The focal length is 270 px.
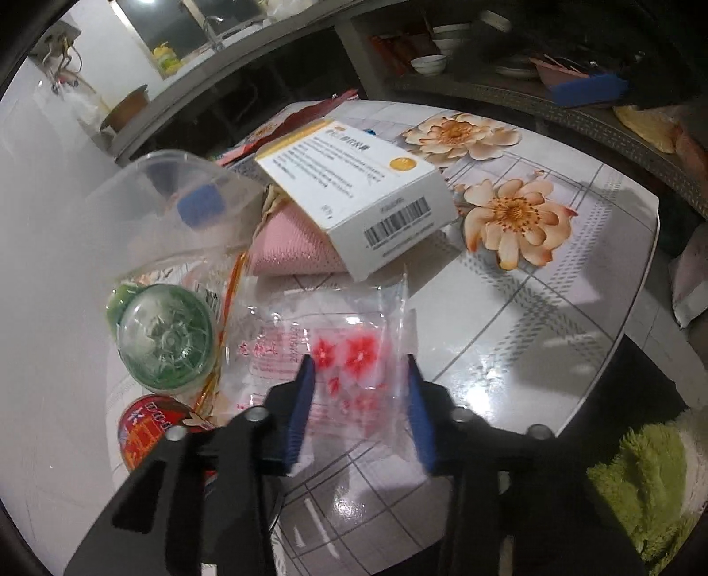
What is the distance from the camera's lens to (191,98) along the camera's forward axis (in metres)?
0.697

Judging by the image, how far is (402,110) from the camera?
0.295m

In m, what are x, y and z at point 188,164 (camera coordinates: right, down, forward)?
(-0.087, -0.071, 0.111)

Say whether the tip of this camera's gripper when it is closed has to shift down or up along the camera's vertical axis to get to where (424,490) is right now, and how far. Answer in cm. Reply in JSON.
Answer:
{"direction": "down", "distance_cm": 5.1}

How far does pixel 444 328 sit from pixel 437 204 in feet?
0.214

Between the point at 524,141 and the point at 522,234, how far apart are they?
0.124 metres

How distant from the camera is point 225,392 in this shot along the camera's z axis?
167mm

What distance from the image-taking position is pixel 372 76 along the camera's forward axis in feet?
2.650

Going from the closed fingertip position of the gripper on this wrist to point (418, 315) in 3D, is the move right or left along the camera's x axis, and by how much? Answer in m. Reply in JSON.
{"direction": "right", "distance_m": 0.035}

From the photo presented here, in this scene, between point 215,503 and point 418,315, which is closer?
point 215,503

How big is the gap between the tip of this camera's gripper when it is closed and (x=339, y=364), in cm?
0.9

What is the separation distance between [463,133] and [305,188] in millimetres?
188

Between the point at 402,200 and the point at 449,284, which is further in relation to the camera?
the point at 449,284

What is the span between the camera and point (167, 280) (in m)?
0.297

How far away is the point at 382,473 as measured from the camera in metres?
0.108

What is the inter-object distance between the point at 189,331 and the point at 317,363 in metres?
0.088

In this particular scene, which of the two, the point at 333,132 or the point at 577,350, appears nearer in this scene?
the point at 577,350

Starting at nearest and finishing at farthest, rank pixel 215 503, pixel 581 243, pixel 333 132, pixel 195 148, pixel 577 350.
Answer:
pixel 215 503 < pixel 577 350 < pixel 581 243 < pixel 333 132 < pixel 195 148

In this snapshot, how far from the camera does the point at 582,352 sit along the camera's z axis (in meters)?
0.097

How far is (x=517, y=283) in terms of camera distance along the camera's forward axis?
0.429 ft

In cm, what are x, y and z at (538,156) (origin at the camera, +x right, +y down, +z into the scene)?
(15.7, -12.1, 16.9)

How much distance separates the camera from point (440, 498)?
0.092m

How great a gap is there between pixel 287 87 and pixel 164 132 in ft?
2.278

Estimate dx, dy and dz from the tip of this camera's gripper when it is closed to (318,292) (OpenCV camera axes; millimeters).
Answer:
(-23, -39, 44)

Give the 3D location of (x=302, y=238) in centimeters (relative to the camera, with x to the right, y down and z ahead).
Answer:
(-3.3, -3.8, 16.6)

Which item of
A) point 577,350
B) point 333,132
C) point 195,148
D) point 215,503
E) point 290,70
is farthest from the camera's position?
point 195,148

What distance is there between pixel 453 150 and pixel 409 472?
248 millimetres
